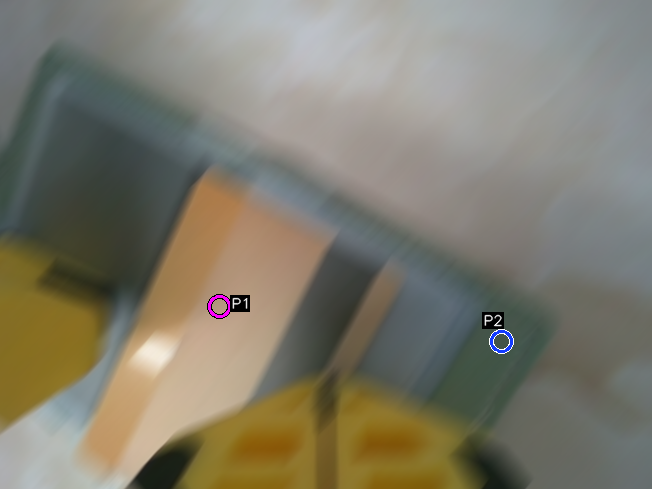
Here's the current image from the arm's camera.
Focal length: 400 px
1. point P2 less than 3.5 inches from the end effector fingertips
yep
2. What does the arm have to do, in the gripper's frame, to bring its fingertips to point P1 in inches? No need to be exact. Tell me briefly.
Estimate: 1 inch left, 1 inch up and 1 inch forward.
